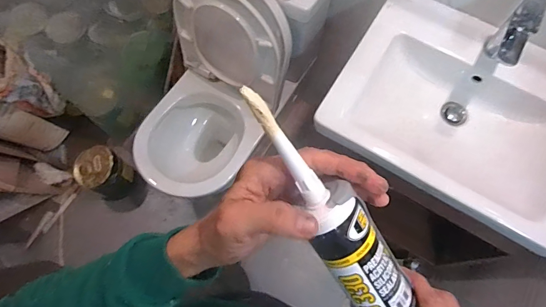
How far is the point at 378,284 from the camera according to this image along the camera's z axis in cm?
28.5

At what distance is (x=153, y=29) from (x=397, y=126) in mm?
1191

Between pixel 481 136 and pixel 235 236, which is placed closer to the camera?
pixel 235 236

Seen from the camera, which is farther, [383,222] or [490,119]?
[383,222]

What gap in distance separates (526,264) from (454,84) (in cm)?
47.8

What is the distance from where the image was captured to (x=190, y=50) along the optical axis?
1.269 meters

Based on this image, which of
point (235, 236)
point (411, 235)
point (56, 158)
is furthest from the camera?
point (56, 158)

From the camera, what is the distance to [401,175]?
79.6cm

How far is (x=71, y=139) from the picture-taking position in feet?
5.513

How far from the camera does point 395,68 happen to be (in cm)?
83.9

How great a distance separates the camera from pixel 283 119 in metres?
1.741

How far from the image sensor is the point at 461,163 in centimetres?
81.2

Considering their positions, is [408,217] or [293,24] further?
[408,217]

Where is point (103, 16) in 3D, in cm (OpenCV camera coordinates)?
(-76.7, -62.5, 167.2)

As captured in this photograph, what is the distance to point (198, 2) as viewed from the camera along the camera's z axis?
102.4 centimetres

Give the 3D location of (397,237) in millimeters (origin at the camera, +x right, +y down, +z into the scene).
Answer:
(458, 305, 1339)

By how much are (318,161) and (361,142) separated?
54.1 cm

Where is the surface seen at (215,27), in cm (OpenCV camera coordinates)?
(-19.1, -42.5, 121.8)

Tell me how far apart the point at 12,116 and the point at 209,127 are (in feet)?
2.702

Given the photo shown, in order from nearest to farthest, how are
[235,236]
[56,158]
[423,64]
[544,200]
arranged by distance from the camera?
[235,236] < [544,200] < [423,64] < [56,158]

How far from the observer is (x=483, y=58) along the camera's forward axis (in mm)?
815

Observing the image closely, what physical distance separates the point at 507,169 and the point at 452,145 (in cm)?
12.2

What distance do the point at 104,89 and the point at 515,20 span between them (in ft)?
4.690
